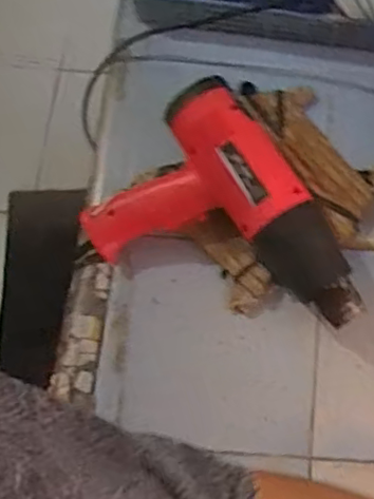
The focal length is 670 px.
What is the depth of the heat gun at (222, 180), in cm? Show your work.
Opposite edges: (174, 97), (345, 324)
Actual size ≈ 25.8 cm
Apparent size = √((345 - 174)² + (324 - 97)²) = 284 px
Distance from the camera = focal length × actual size / apparent size = 670 × 25.8 / 284 = 60.9 cm
